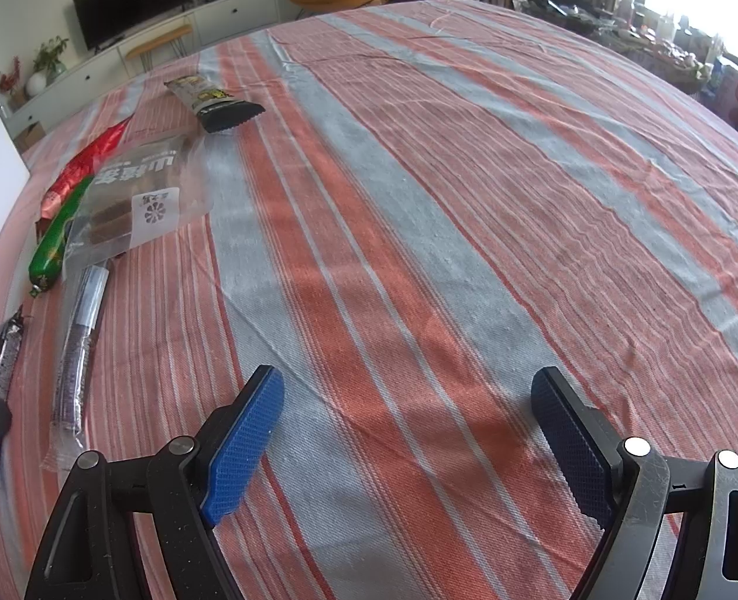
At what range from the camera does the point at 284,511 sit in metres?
0.099

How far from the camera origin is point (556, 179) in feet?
0.562

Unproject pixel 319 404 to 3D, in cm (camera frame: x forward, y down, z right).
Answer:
(11.9, 3.6, -1.7)

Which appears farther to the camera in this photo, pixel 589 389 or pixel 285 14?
pixel 285 14

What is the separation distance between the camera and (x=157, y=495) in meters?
0.057

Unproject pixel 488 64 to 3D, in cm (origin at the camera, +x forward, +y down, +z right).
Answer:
(27.0, -21.8, 10.7)

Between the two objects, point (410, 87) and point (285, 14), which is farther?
point (285, 14)

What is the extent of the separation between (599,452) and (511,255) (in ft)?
0.323

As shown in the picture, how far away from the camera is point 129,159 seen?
0.619 ft

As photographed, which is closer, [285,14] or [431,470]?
[431,470]

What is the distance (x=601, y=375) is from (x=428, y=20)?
1.605ft

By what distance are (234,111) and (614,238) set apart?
0.249m

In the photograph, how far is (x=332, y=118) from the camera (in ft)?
0.731

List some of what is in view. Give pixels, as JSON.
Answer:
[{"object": "bar", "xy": [0, 362]}]

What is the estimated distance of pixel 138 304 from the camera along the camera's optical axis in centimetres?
15.0

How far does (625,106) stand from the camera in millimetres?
224

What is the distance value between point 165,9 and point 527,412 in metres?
3.004

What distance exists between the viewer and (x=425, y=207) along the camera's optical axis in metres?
0.166
